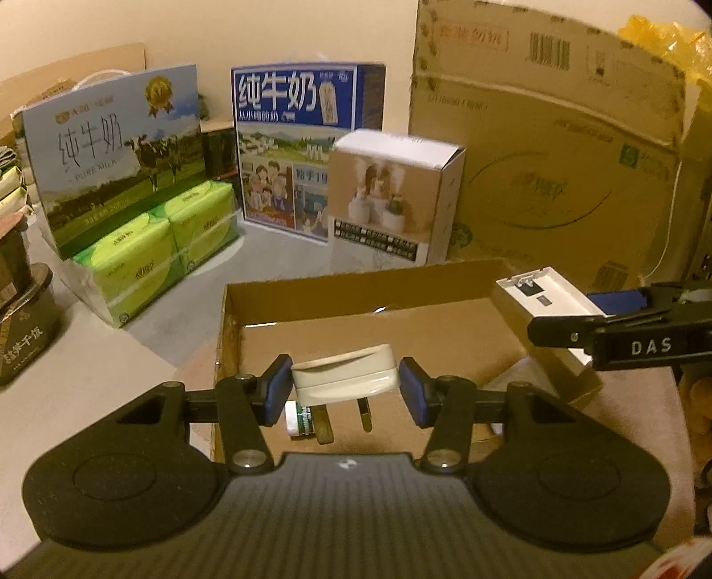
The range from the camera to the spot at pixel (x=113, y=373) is 0.298 meters.
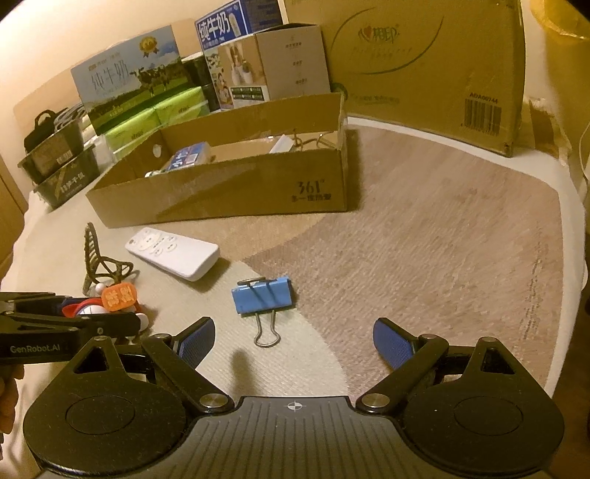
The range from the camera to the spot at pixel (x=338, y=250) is 0.224 meters.
